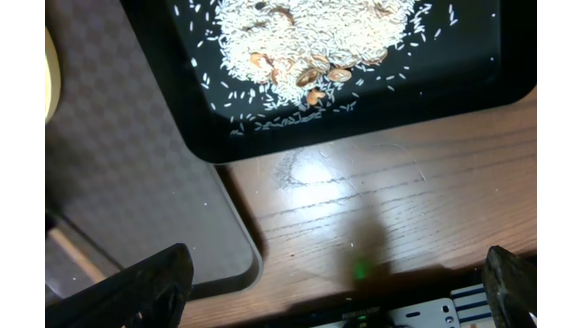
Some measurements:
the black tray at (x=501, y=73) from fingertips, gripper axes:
right: 0.134 metres / up: 0.038 metres / forward: 0.176 metres
